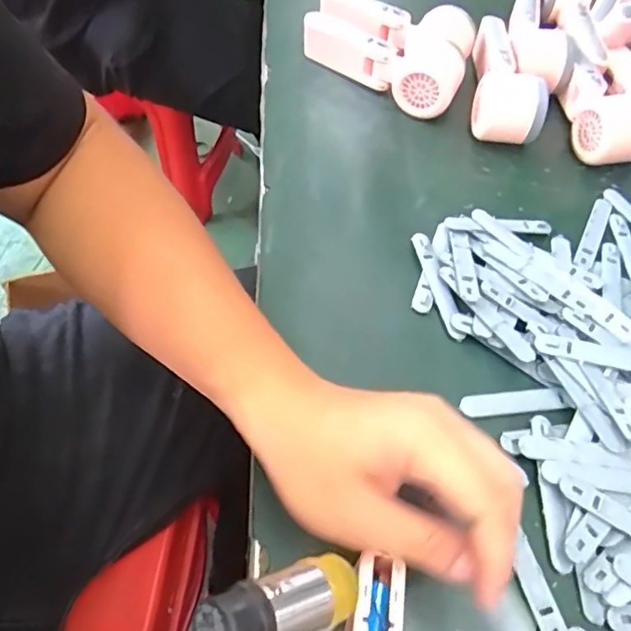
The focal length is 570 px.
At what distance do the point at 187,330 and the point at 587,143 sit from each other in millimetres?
421

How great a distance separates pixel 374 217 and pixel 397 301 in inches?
3.36

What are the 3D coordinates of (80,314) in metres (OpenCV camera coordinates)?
(-0.211, -0.001, 0.511)

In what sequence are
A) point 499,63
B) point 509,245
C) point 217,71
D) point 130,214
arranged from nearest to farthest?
point 130,214 → point 509,245 → point 499,63 → point 217,71

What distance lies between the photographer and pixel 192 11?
0.977m

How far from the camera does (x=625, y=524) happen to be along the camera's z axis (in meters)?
0.341

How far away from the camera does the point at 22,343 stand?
1.556ft

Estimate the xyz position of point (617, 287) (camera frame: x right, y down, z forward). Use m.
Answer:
(0.239, -0.022, 0.450)

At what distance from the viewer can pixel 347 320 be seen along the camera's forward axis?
43.3 centimetres

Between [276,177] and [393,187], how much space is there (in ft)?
0.341

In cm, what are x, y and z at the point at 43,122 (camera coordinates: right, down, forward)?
(-15.3, -10.8, 31.9)

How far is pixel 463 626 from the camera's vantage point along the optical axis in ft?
1.038

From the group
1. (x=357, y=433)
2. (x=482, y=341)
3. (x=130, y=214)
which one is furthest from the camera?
(x=482, y=341)

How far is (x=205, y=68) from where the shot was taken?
39.74 inches

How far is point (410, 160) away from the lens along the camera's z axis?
1.715ft

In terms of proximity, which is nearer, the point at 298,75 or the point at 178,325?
the point at 178,325

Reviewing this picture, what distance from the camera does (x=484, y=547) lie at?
24.4 cm

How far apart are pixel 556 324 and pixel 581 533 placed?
14.9cm

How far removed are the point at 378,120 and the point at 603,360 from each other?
307mm

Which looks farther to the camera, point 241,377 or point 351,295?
point 351,295

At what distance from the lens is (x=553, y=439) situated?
368mm

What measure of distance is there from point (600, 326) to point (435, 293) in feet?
0.393

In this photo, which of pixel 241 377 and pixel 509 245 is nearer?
pixel 241 377
